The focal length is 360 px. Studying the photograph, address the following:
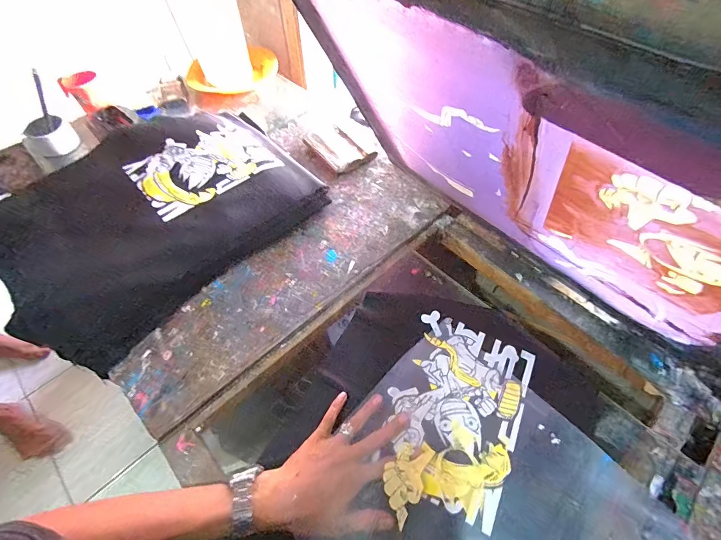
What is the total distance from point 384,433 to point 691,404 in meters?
0.44

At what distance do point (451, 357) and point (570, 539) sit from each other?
23.9 cm

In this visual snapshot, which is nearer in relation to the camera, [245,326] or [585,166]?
[585,166]

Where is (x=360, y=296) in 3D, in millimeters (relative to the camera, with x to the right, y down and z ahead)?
(1, 44, 583)

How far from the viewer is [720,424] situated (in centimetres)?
47.2

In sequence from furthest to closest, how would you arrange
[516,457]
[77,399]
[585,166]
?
[77,399]
[516,457]
[585,166]

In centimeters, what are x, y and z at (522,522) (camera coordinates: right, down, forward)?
(18.8, 29.3, 41.5)

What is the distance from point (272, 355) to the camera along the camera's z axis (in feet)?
1.75

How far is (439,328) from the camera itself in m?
0.55

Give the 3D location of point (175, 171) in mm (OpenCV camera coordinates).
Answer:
(-333, -178, 655)

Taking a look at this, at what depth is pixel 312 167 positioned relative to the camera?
765 mm

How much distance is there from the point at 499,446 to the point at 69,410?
4.067 feet

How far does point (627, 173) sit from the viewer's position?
227mm

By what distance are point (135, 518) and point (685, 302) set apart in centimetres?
55.1

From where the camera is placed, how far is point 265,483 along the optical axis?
0.39 m

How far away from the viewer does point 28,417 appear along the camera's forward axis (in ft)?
3.17

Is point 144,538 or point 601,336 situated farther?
point 601,336

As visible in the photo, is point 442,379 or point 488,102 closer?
point 488,102

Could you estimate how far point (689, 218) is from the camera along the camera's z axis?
0.721 ft

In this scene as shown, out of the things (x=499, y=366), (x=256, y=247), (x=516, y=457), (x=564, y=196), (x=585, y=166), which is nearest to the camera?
(x=585, y=166)

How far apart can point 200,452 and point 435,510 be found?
301 millimetres

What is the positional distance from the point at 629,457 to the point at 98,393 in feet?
4.41

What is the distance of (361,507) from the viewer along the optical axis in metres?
0.41
